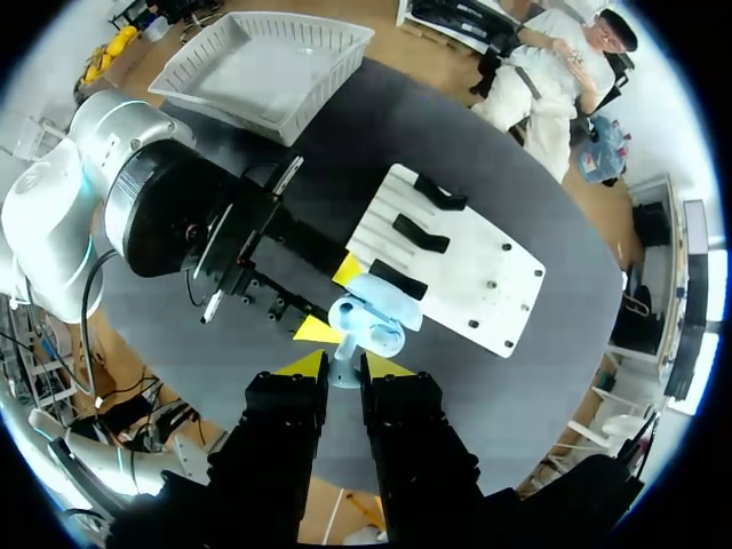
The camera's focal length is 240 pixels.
the case at 375,309 camera range - 0.141 m
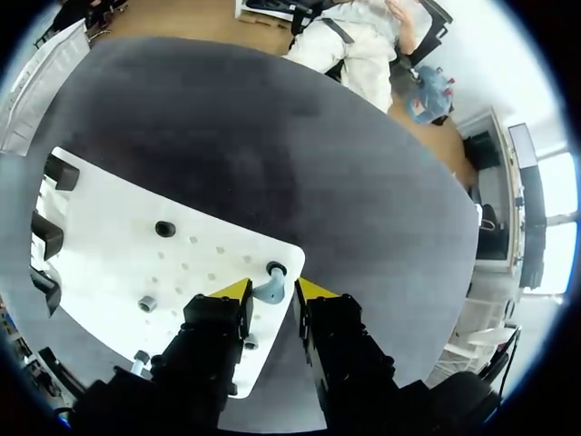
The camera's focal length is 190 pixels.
the pale blue earbud at 270,289 camera range - 0.099 m
